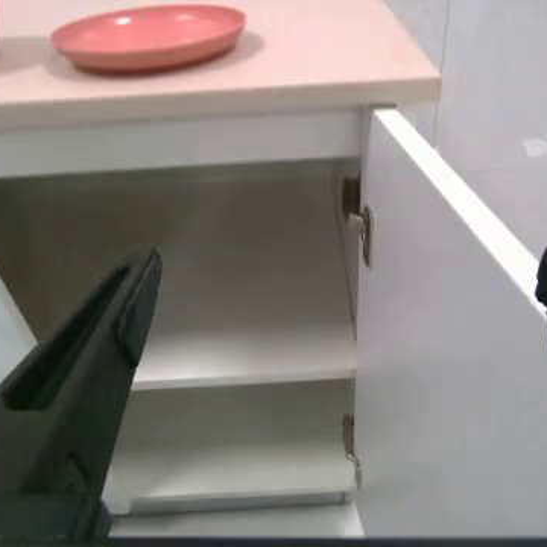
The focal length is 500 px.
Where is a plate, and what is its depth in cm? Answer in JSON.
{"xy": [149, 34], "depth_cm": 47.5}
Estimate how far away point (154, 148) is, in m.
0.39
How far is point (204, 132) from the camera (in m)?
0.38
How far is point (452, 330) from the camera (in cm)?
29.5
